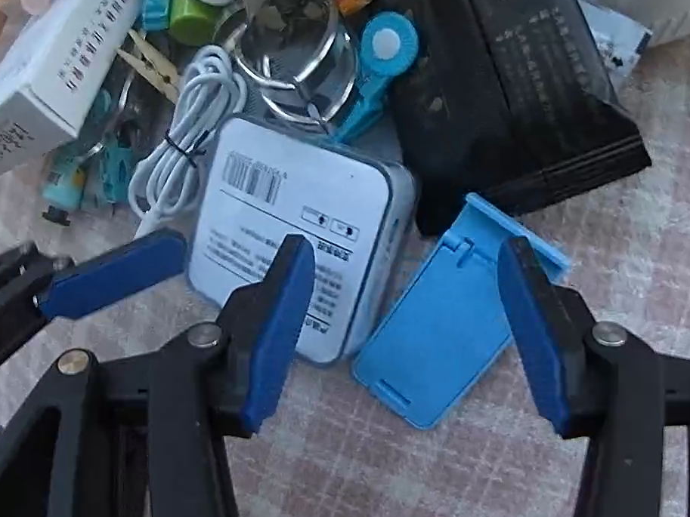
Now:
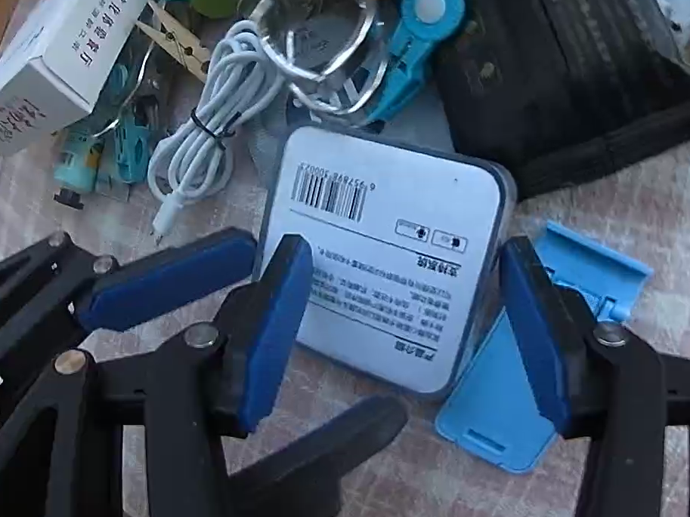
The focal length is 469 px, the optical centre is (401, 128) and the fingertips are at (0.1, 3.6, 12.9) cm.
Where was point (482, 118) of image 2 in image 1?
[432, 149]
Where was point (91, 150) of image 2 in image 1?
[78, 170]
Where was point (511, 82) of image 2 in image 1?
[457, 117]
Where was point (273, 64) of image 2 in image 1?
[237, 85]
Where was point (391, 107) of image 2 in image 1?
[351, 133]
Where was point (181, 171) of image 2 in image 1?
[157, 189]
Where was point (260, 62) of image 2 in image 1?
[225, 83]
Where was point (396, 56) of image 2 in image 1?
[354, 90]
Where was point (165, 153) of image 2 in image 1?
[143, 172]
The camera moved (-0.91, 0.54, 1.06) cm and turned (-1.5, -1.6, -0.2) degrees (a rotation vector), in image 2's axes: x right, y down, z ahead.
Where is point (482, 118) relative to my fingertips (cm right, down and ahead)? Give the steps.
In image 1: (432, 149)
Lens distortion: small
Without the rotation = (432, 149) rotated by (1.5, 1.6, 0.2) degrees = (445, 137)
Parallax in x = 445 - 482 = -37 px
Pixels from centre = 445 - 401 = 44 px
Depth = (focal length · move right - pixels from centre · move ahead) / parallax = (469 · (-0.91) - 44 · 1.06) / (-37) = (-426.79 - 46.64) / (-37) = -473.43 / (-37) = 12.8 cm
Right of the camera = (x - centre x) · depth / focal length = (482 - 401) · 12.8 / 469 = 2.2 cm
Down from the camera = (y - centre y) · depth / focal length = (118 - 128) · 12.8 / 469 = -0.3 cm
Offset = (right, down, depth) - fingertips = (2.2, -0.3, 12.8) - (0.1, 3.6, 12.9) = (2.1, -3.9, -0.1) cm
Between the fingers? no
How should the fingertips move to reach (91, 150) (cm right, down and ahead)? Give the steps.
In image 1: (78, 170)
Lens distortion: too large to triangulate
Estimated depth ≈ 20.2 cm
Right of the camera ≈ -15.8 cm
Down from the camera ≈ 1.1 cm
Offset = (right, down, depth) - fingertips = (-15.8, 1.1, 20.2) - (0.1, 3.6, 12.9) = (-15.9, -2.5, 7.3) cm
Between the fingers? no
